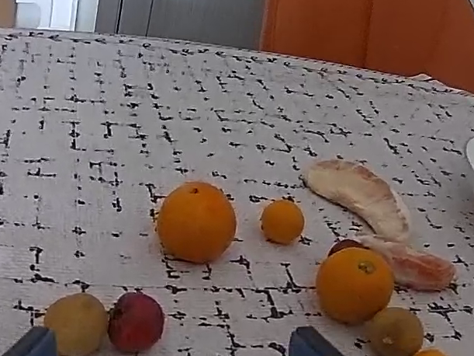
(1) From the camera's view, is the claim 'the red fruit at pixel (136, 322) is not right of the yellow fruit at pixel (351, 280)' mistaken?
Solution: no
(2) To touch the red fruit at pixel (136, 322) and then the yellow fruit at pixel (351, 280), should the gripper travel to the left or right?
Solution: right
